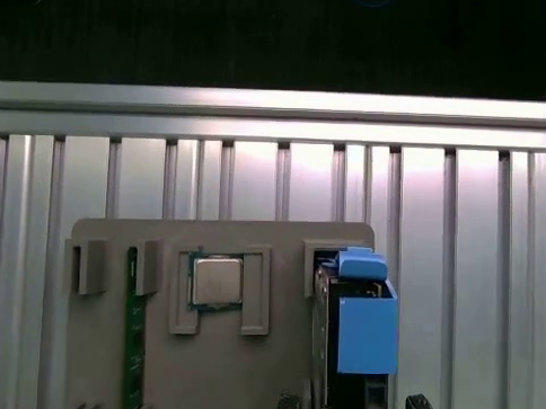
How far should the jaws open to grab the processor chip? [mm] No need to be exact.
30 mm
Which one is more distant from the lens: the disk or the memory stick?
the memory stick
